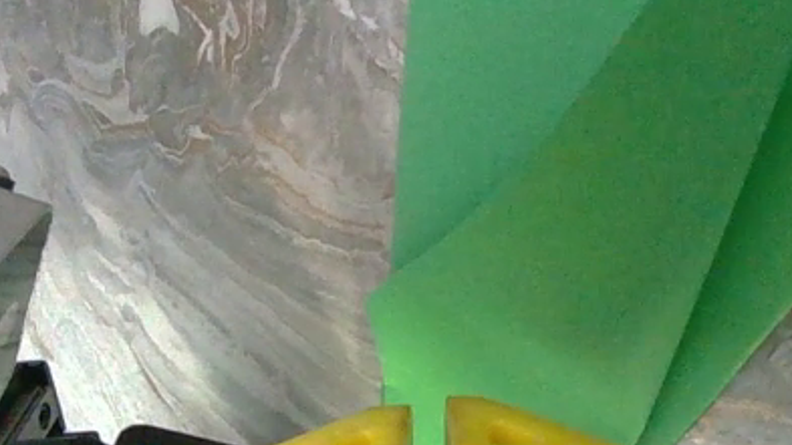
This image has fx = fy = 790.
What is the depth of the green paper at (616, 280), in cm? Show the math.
True span ≈ 3.5 cm
Edge pixels: (506, 181), (679, 337)
Apparent span = √((679 - 506)² + (337 - 181)²) = 233 px
Distance = focal length × true span / apparent span = 790 × 3.5 / 233 = 11.9 cm
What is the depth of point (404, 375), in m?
0.153
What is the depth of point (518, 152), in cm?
12.6
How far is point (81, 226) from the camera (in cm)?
26.3
